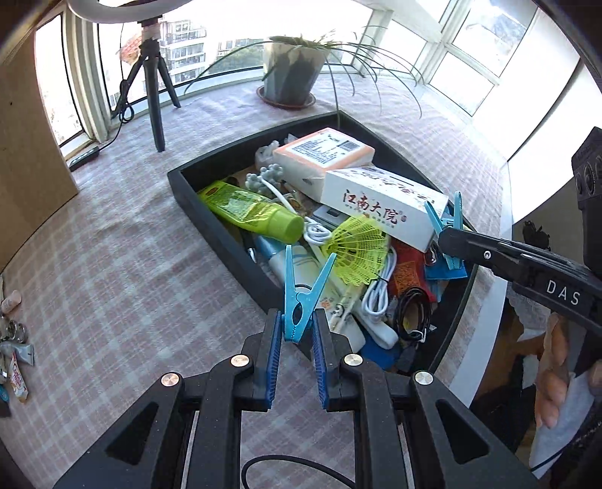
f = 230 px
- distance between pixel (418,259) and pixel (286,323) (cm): 19.8
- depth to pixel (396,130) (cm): 47.6
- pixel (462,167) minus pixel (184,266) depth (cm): 27.6
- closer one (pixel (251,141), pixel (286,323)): pixel (286,323)
